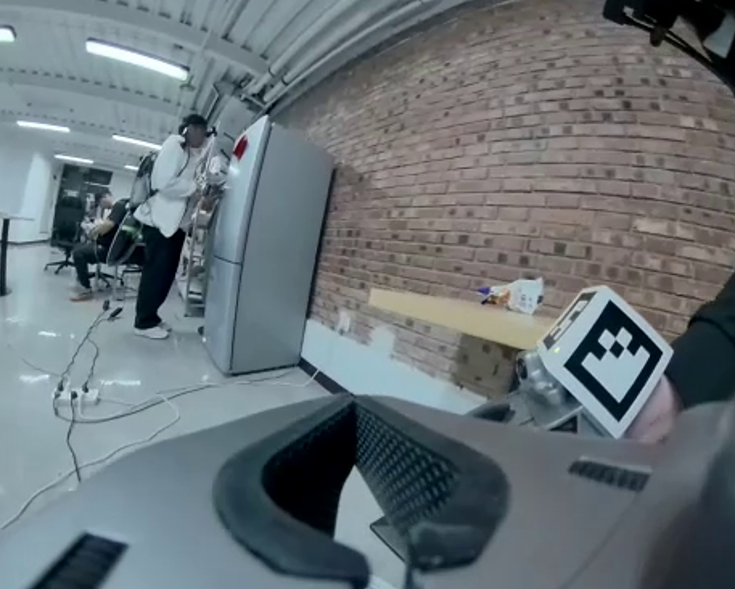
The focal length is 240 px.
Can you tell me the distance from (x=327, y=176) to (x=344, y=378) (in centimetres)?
131.2

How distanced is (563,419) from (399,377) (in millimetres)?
1119

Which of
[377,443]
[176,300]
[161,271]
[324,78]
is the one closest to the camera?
[377,443]

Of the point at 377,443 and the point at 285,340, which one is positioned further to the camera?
the point at 285,340

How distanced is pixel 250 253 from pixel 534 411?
54.34 inches

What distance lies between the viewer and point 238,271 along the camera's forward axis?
1.224 metres

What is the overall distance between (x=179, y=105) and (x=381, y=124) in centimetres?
378.1

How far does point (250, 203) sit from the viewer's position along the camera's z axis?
1181 millimetres

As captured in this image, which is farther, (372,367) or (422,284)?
(372,367)

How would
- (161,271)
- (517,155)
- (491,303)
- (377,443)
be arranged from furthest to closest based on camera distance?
(161,271)
(517,155)
(491,303)
(377,443)

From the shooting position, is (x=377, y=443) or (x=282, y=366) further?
(x=282, y=366)

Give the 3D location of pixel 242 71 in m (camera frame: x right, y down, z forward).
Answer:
(-1.491, -2.693, 2.054)

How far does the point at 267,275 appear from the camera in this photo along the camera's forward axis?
1.361 m

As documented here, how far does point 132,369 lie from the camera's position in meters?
1.000

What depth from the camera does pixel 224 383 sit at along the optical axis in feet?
3.976

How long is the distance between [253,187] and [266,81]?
1774 mm

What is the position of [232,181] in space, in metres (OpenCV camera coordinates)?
(-0.847, -0.712, 1.309)

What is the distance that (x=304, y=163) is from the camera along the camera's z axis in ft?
4.471

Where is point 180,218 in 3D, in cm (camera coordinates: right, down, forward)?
(-126.0, -50.8, 134.1)

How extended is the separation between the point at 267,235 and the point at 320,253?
44.0 cm

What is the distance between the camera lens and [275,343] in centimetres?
150.0

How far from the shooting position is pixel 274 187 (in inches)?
49.53

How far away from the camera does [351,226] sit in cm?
147.3
